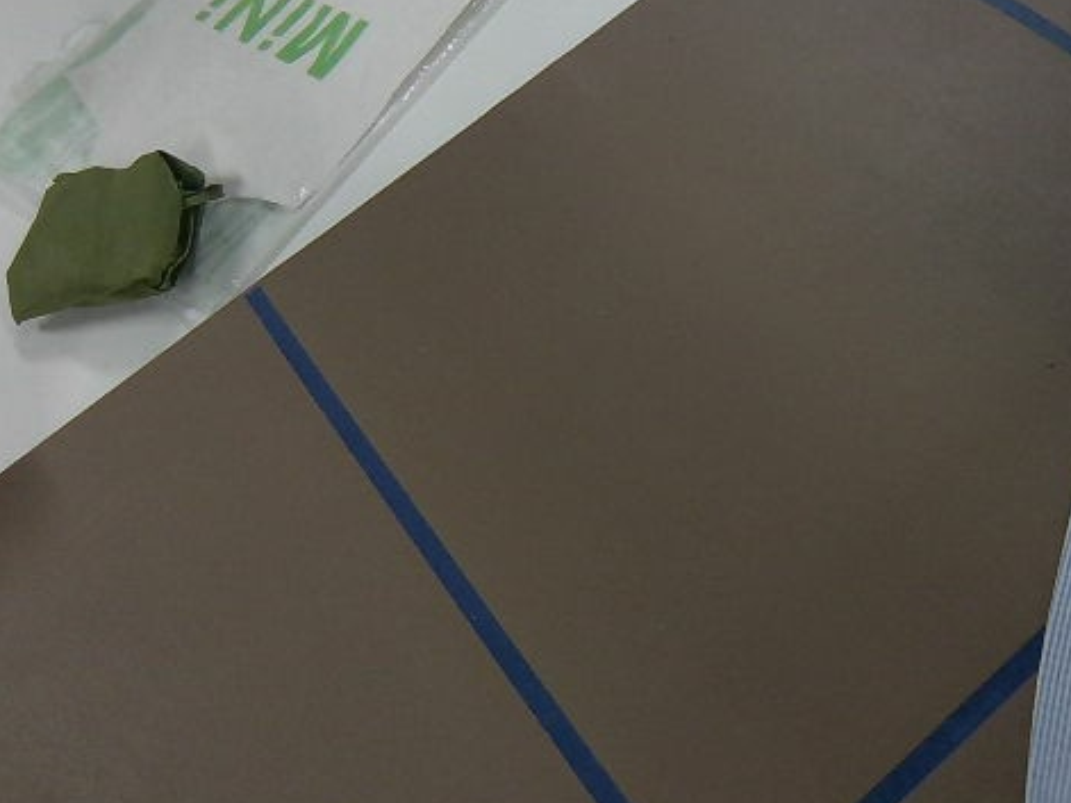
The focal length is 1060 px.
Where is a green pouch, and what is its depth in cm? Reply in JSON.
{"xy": [112, 233], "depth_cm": 70.2}
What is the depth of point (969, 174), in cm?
51.5
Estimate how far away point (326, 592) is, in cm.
47.9
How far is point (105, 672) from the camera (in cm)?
48.1
